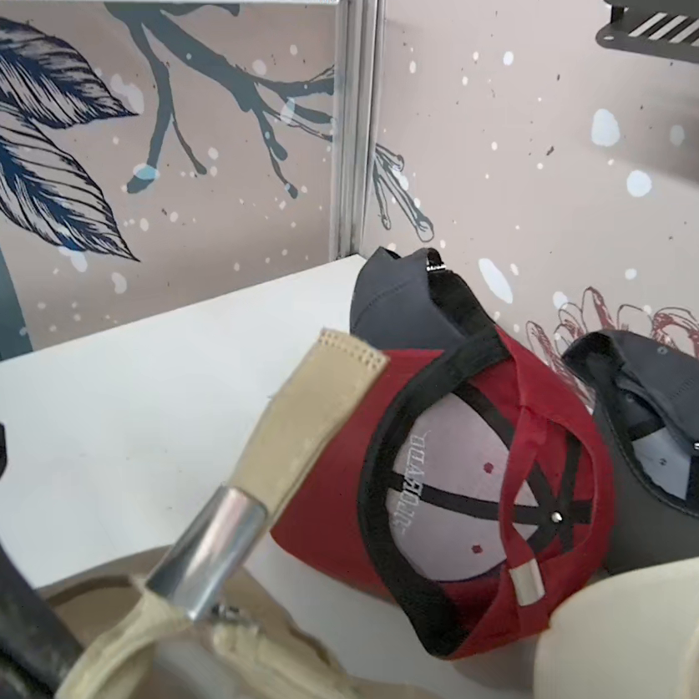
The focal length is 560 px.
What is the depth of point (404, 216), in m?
0.805
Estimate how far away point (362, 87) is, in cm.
76.7
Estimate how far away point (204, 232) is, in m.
0.757
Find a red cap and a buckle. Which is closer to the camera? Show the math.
Red cap: at (483, 490), depth: about 46.9 cm
Buckle: at (214, 551), depth: about 10.0 cm
Compare the depths: 10.0 < 46.9
Answer: buckle
